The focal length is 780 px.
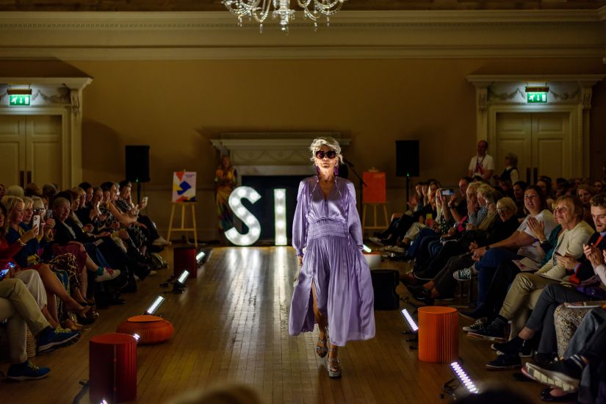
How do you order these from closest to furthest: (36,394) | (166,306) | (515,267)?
(36,394) → (515,267) → (166,306)

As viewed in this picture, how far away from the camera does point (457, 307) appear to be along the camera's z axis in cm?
704

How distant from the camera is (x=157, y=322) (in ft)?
18.9

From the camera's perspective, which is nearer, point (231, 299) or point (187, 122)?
point (231, 299)

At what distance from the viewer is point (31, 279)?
5207 millimetres

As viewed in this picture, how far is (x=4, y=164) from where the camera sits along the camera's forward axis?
13938 millimetres

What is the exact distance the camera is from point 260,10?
13656 millimetres

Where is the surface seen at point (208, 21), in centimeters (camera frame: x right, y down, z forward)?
(-164, -314, 1366)

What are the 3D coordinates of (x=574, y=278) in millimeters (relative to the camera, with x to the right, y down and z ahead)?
(1660, 464, 4789)

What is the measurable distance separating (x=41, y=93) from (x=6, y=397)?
1021cm

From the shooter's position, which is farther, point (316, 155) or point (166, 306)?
point (166, 306)

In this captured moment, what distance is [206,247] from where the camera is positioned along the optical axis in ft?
43.3

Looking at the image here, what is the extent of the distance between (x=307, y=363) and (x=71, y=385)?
1501mm

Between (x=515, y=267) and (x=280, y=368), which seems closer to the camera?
(x=280, y=368)

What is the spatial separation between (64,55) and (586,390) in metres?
11.9

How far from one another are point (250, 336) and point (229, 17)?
879 cm

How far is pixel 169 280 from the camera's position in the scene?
889cm

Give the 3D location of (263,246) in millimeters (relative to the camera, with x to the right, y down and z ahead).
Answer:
(-663, 743, 13109)

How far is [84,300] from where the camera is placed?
21.5 feet

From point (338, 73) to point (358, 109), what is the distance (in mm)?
737

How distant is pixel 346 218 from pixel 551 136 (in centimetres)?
993

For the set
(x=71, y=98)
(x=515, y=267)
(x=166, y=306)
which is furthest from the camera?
(x=71, y=98)

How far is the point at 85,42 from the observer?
13.8 metres
